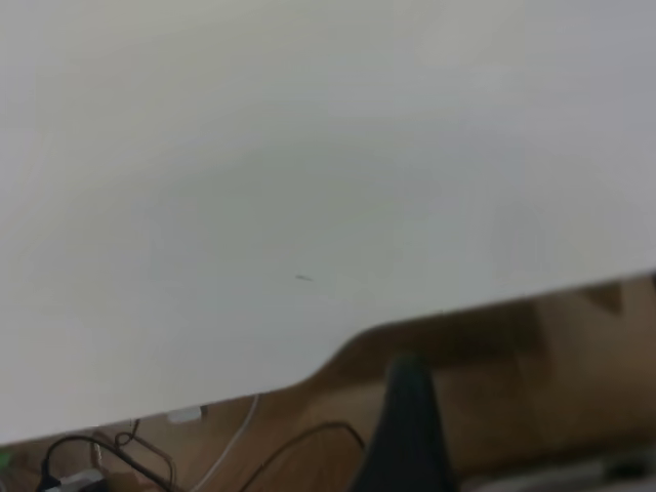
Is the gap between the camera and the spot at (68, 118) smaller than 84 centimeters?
yes
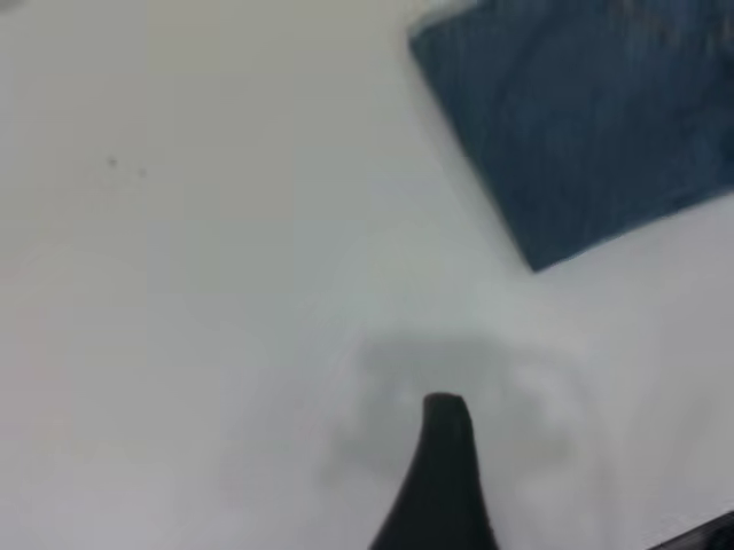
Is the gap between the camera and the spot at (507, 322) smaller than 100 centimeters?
yes
